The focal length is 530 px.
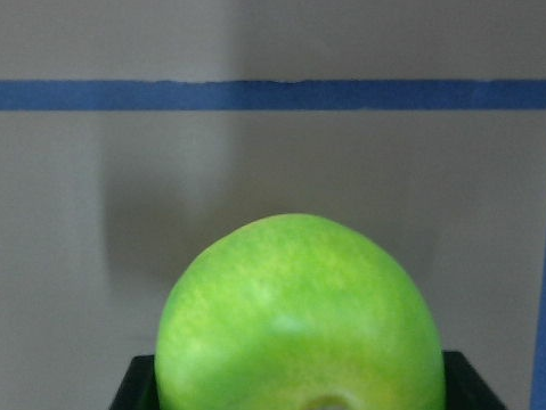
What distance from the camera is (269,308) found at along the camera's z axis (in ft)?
0.426

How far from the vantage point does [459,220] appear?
18.5cm

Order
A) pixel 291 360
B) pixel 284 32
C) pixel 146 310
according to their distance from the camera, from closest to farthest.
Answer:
pixel 291 360 < pixel 284 32 < pixel 146 310

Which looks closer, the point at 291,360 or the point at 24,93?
the point at 291,360

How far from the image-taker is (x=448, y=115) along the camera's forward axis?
0.580 feet

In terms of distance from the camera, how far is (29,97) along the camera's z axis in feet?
0.570

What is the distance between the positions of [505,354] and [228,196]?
116 millimetres

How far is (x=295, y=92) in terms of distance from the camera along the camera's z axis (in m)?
0.173

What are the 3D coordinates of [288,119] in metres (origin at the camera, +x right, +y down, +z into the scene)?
(0.005, -0.028, 0.174)

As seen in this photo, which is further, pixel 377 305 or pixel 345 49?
pixel 345 49

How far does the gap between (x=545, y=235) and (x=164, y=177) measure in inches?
5.25

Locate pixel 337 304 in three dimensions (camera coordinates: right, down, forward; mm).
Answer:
(16, 24, 130)

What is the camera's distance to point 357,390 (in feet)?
0.426

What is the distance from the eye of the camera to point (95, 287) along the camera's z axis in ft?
0.612

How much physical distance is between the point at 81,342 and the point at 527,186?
16.6 cm

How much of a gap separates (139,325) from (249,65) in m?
0.100

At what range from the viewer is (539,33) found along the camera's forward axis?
0.173 metres

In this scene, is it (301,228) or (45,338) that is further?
(45,338)

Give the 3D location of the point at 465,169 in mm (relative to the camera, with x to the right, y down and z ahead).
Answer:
(65, -12, 181)

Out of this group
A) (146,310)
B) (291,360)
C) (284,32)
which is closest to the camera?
(291,360)

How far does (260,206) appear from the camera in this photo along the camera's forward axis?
0.180 metres

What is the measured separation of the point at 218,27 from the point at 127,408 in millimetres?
115

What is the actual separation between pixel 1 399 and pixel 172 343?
0.101 metres
